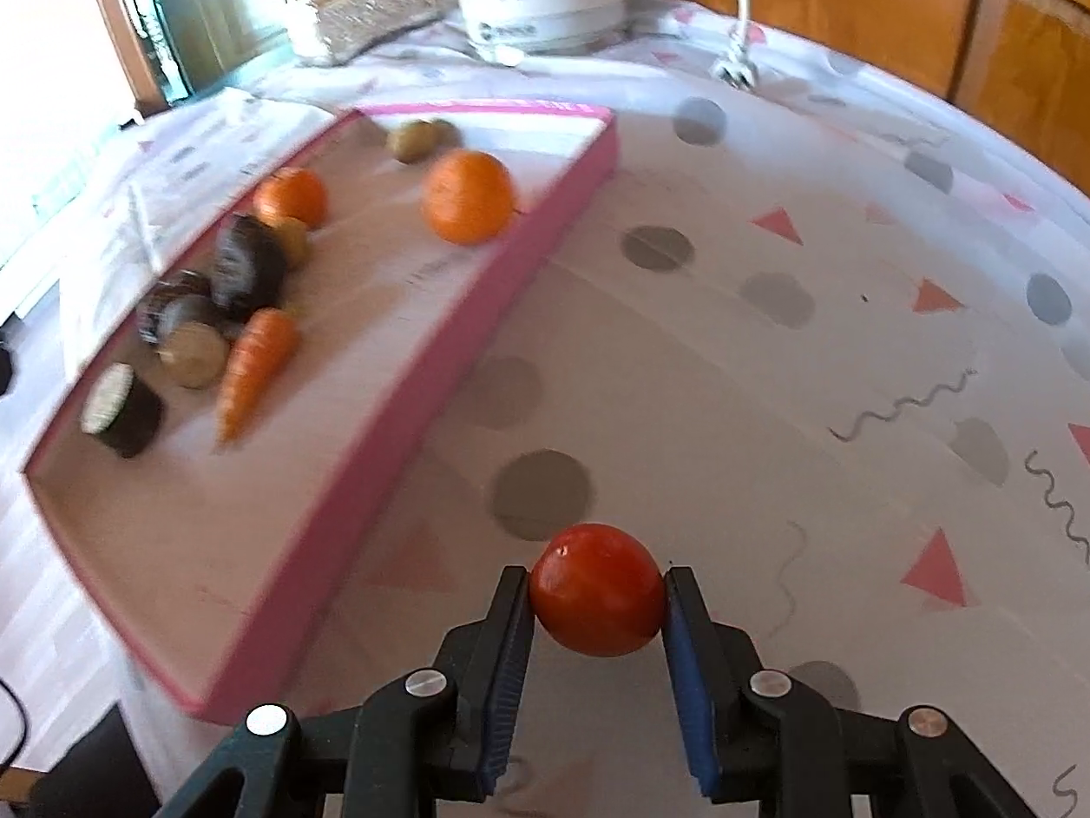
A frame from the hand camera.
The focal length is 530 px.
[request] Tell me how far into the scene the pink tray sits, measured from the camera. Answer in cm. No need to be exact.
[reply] 15 cm
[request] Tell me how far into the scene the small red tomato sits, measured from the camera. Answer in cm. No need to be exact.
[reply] 10 cm
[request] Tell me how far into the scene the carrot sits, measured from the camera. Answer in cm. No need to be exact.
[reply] 18 cm
